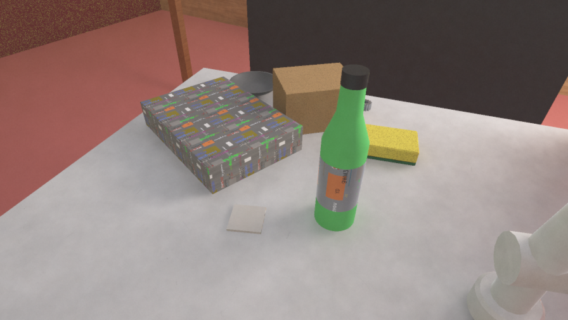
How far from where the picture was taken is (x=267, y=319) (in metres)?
0.391

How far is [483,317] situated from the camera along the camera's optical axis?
375 mm

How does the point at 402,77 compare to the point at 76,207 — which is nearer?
the point at 76,207

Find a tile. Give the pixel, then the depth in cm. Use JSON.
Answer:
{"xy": [246, 219], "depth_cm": 50.4}

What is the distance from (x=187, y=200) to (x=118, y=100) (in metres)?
1.959

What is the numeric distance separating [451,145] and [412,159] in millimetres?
118

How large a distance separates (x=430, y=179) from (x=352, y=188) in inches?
8.41

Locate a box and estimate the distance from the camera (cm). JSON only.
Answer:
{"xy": [222, 131], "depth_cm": 59.6}

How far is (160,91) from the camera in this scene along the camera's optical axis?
2.308 metres

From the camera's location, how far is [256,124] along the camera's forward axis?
61.7cm

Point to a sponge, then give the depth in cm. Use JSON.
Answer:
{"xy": [392, 145], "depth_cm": 61.1}

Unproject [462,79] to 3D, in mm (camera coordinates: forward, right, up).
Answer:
(1029, 535, 242)

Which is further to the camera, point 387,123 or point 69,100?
point 69,100

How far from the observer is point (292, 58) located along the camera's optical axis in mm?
1180

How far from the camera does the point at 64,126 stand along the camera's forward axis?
1961 mm

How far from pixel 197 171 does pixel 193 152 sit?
3.4 centimetres

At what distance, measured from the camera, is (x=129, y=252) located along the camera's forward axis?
46.0cm

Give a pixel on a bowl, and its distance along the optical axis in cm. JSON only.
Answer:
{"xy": [254, 82], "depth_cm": 86.3}

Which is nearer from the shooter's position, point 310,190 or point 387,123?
point 310,190

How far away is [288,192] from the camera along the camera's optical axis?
0.556 meters

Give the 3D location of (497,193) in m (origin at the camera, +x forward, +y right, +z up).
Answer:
(0.559, 0.347, -0.055)
